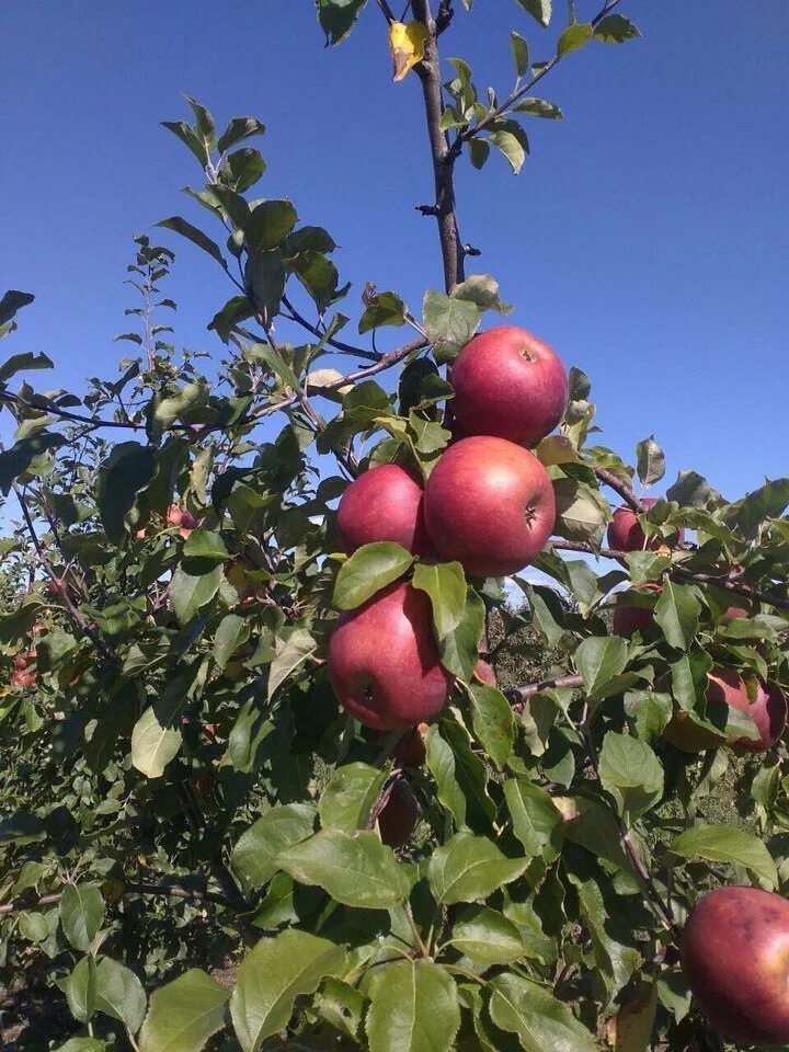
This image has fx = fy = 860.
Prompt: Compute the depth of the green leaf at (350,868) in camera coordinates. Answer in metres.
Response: roughly 0.425 m

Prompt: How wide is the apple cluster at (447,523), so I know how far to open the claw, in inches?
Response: roughly 4.3 in

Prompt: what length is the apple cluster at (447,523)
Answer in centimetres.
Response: roughly 28.9 cm

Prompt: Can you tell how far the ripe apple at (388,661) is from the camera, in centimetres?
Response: roughly 46.8 cm

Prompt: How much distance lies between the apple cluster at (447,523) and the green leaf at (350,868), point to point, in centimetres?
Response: roughly 18.5 cm

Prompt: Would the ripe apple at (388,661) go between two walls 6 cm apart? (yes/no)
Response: no

